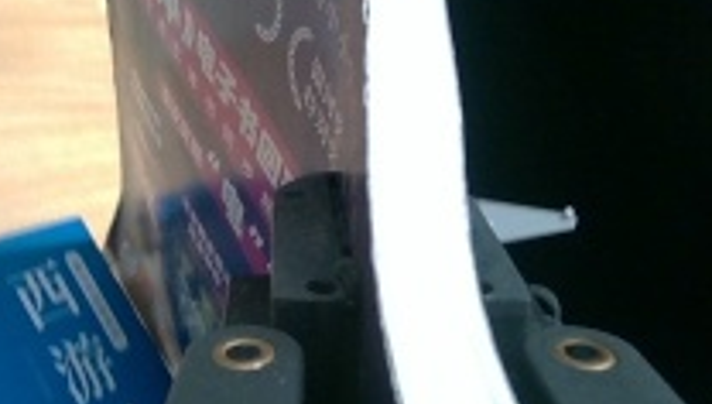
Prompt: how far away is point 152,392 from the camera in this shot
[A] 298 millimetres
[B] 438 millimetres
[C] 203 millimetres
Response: A

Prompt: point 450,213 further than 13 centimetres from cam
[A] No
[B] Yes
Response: A

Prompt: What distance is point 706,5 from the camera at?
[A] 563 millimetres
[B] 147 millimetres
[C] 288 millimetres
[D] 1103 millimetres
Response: D

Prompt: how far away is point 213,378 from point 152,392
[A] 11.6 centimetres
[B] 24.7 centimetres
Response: B

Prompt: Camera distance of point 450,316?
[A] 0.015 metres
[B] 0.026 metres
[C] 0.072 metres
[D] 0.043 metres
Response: C

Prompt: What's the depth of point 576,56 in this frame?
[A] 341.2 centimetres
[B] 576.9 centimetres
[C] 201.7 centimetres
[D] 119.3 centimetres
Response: D

